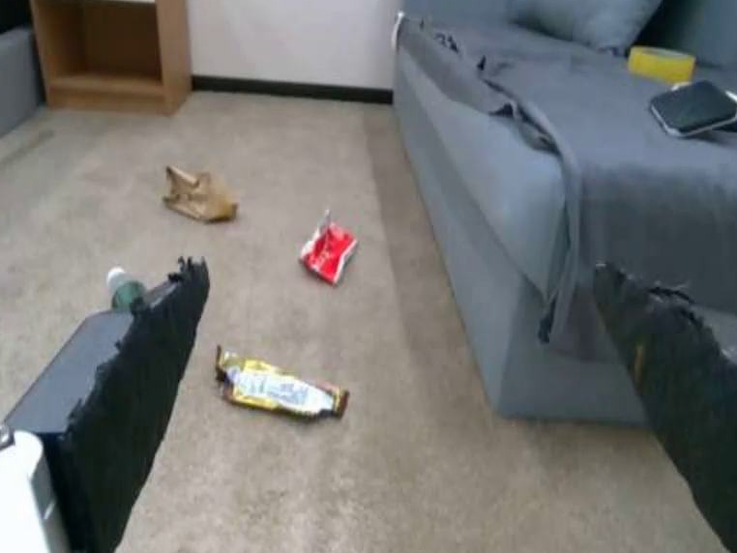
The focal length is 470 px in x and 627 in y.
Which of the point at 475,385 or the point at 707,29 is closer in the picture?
the point at 475,385

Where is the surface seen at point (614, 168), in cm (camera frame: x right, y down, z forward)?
(26.5, -8.7, 50.8)

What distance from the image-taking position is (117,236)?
98.2cm

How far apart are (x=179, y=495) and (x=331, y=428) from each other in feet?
0.660

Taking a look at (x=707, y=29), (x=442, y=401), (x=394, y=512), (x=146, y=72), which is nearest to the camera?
(x=394, y=512)

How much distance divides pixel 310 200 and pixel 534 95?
2.098ft

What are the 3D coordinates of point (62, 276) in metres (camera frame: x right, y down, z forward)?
(-0.562, 0.001, 0.857)

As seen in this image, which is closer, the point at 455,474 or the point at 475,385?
the point at 455,474

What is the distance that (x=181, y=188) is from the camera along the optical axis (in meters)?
1.077

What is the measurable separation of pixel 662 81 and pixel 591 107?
1.125ft

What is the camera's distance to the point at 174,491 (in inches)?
21.81

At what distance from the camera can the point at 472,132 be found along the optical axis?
28.79 inches

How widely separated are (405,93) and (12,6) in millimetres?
1238

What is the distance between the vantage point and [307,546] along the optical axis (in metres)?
0.520

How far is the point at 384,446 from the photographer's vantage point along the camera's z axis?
0.635 metres

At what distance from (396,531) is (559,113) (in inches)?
17.94

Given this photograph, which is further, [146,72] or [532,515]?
[146,72]

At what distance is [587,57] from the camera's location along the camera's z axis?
104.9 cm

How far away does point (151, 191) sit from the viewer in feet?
3.798

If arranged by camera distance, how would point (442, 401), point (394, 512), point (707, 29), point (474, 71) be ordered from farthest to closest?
point (707, 29) > point (474, 71) > point (442, 401) > point (394, 512)

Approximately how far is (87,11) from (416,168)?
4.470 ft

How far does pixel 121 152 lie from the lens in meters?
1.333

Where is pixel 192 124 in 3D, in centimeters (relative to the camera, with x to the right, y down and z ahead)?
(-59.0, -38.3, 158.2)
